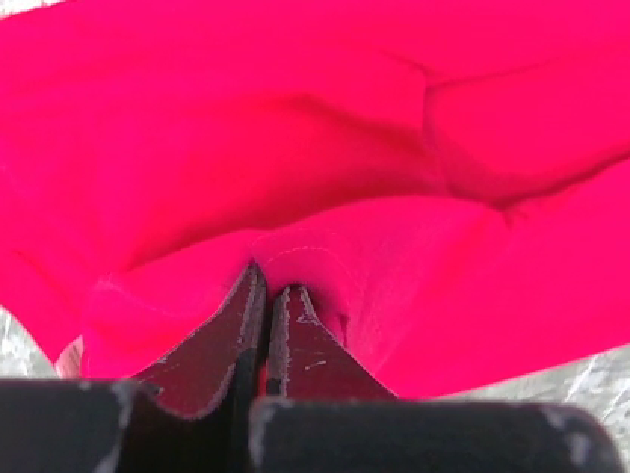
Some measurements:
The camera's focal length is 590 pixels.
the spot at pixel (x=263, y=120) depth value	27.8 cm.
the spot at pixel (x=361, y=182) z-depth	29.1 cm.
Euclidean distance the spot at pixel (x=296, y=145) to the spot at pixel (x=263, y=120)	2.0 cm.
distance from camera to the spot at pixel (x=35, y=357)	30.7 cm.
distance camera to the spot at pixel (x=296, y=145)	28.4 cm.
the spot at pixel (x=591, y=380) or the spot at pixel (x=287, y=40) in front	The spot at pixel (x=287, y=40).
